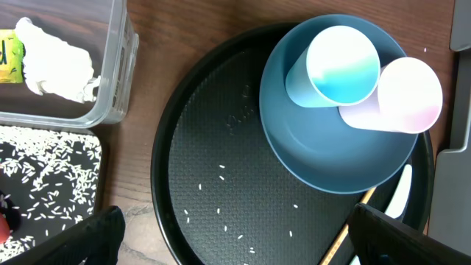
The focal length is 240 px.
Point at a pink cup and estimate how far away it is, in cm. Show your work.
Pixel: (401, 109)
Opposite edges: (378, 84), (421, 132)
Size in the image = √((421 − 378)² + (132 − 84)²) = 64 px
True size ≈ 6.4 cm
Depth = focal length × true size / size in the image = 240 × 6.4 / 64 = 24.0 cm
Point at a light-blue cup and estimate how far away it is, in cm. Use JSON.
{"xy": [333, 77], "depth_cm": 26.9}
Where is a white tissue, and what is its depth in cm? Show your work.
Pixel: (57, 70)
Opposite edges: (38, 93), (66, 43)
Size in the image = √((66 − 38)² + (93 − 43)²) = 57 px
True size ≈ 5.9 cm
Depth = focal length × true size / size in the image = 240 × 5.9 / 57 = 24.8 cm
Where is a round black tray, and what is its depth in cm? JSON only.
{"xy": [210, 136], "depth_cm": 28.4}
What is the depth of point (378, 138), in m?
0.300
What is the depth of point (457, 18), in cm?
35.9
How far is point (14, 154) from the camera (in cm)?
24.7
